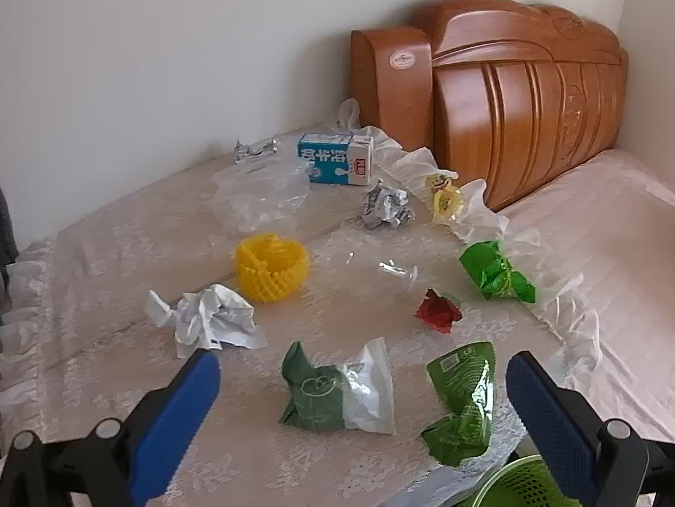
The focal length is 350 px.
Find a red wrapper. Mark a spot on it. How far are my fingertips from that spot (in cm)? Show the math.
Where the fingertips would meet: at (361, 352), depth ≈ 13.1 cm
Red wrapper: at (439, 312), depth ≈ 35.0 cm
Forward = object depth - fingertip depth = 35.0 - 13.1 = 21.9 cm
Right of the fingertips ≈ 7.9 cm
Down from the fingertips ≈ 1.8 cm
Straight-line distance = √(forward² + right² + down²) = √(21.9² + 7.9² + 1.8²) = 23.4 cm
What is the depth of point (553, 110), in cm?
84.6
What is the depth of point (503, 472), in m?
0.48
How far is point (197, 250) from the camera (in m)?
0.42
